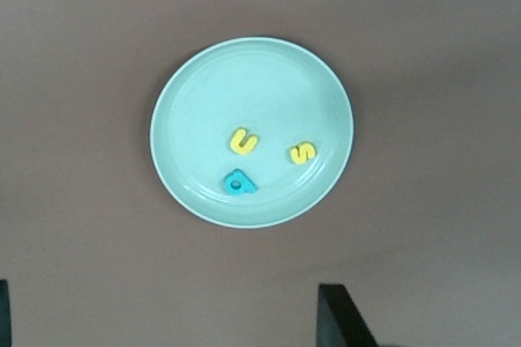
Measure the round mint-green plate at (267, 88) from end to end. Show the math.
True size ≈ 19.7 cm
Opposite edges: (150, 132), (352, 132)
Size in the image = 352 - 150 = 202 px
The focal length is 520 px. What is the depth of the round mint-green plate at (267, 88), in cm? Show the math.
Distance from the camera = focal length · true size / size in the image = 520 · 19.7 / 202 = 50.7 cm
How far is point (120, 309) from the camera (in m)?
0.588
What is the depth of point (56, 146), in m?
0.530
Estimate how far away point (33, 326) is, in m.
0.591
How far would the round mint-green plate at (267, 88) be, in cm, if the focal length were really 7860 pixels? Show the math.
Distance from the camera = focal length · true size / size in the image = 7860 · 19.7 / 202 = 766.5 cm
